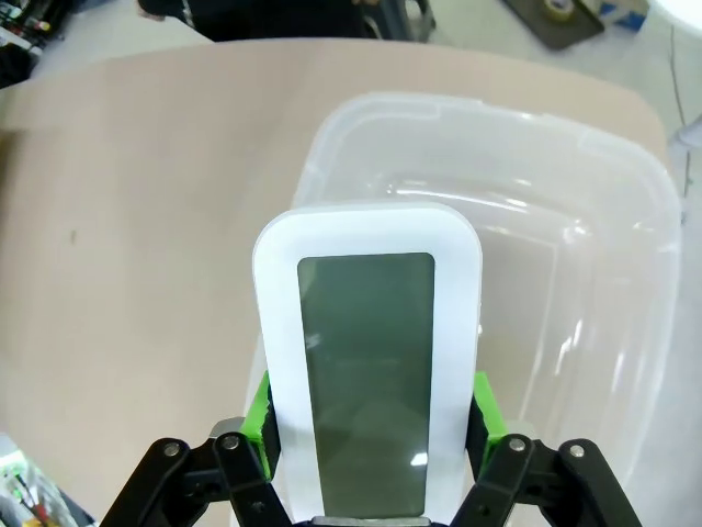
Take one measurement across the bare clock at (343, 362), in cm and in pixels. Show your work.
Actual size ~ 6.2 cm
Opposite edges: (268, 362), (474, 362)
Apparent size = 474 - 268 = 206 px
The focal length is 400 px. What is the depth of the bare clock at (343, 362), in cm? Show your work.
Distance from the camera = focal length * actual size / apparent size = 400 * 6.2 / 206 = 12.0 cm
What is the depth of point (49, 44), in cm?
183.9
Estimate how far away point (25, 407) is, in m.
0.421
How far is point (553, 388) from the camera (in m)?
0.265
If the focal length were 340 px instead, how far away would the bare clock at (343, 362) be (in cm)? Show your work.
Distance from the camera = focal length * actual size / apparent size = 340 * 6.2 / 206 = 10.2 cm
